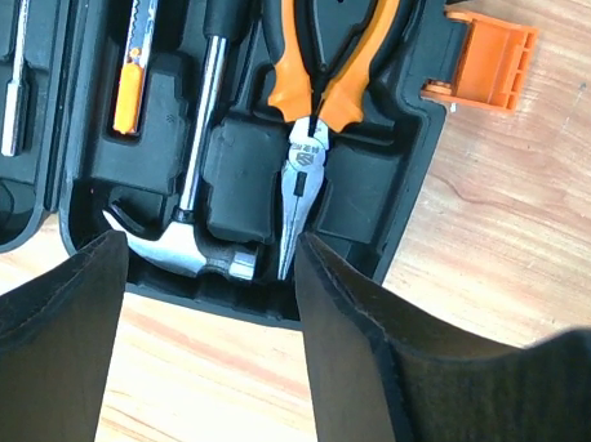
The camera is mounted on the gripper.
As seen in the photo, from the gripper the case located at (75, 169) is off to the left.
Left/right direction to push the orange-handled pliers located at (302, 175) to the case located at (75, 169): left.
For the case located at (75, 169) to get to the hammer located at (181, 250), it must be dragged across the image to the right.
